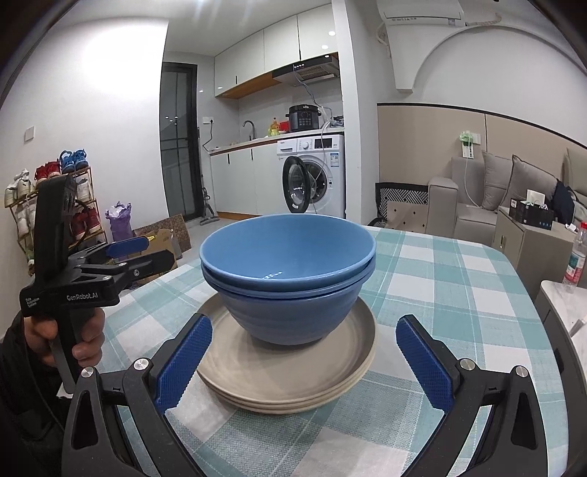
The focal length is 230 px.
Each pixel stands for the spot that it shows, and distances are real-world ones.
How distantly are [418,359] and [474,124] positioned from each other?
2.173 meters

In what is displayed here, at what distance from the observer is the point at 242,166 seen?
7.354 ft

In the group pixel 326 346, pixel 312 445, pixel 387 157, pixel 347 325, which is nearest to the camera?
pixel 312 445

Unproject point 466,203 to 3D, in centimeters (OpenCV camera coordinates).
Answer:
(133.1, -41.1, 145.2)

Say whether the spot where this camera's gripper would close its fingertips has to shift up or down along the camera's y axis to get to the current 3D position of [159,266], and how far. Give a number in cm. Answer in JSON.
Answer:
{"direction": "up", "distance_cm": 2.6}

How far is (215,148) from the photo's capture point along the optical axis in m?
2.497

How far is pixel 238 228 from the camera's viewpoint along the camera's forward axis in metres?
0.259

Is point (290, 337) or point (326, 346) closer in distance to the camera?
point (290, 337)

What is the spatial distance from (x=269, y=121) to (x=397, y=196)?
1767 millimetres

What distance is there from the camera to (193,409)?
0.496ft

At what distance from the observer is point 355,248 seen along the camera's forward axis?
230 millimetres

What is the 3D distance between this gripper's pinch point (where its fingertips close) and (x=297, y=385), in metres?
0.091

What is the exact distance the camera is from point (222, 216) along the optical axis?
274.1 centimetres

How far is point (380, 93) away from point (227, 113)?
1.984m

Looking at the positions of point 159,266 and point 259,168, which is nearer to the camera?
point 159,266

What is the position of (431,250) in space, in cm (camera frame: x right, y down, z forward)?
(29.2, -0.9, 45.8)

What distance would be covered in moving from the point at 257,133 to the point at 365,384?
2.994m

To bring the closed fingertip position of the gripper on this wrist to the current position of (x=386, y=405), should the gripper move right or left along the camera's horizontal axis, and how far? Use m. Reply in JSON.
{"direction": "right", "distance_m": 0.072}

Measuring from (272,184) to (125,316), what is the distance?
1.991 m

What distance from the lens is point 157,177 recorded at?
1.475 meters

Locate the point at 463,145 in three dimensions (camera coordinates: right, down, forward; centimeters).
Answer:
(134.4, -91.3, 136.8)

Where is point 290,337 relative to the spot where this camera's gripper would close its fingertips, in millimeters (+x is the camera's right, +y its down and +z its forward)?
(-13, 32, 49)

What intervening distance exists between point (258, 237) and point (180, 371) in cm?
21.3

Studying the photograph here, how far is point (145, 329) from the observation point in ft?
0.826

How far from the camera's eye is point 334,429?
0.141 metres

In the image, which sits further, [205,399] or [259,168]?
[259,168]

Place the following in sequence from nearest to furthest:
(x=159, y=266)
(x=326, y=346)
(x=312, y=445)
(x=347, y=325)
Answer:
(x=312, y=445) → (x=159, y=266) → (x=326, y=346) → (x=347, y=325)
